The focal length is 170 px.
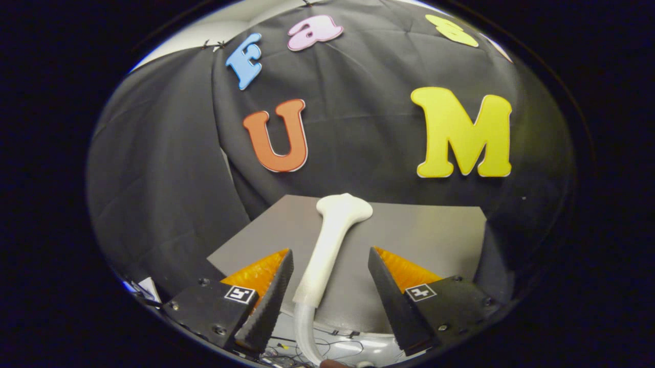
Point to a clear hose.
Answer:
(302, 327)

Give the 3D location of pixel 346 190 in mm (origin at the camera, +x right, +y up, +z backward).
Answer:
(50, -16, -565)

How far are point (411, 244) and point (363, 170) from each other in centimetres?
33.8

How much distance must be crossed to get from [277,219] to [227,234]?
572 millimetres

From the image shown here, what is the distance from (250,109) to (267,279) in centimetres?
66.4

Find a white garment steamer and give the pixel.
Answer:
(330, 240)

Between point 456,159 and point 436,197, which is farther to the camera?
point 436,197

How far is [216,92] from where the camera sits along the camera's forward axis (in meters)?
0.477

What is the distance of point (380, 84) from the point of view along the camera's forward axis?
0.364 metres

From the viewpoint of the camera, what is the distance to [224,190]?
65.0cm

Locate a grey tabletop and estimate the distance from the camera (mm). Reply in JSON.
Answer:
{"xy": [435, 240], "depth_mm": 206}

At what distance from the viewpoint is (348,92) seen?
407mm

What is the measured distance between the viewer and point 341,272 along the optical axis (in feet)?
0.625

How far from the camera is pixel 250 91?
479 mm

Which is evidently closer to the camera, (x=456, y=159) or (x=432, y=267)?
(x=432, y=267)

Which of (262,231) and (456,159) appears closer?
(262,231)

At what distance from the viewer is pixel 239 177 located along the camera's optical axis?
0.689 m

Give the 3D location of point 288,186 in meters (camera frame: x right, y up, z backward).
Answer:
(-0.173, 0.000, -0.645)

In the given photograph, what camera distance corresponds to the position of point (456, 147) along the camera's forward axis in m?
0.344

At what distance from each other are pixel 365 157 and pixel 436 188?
0.845 ft
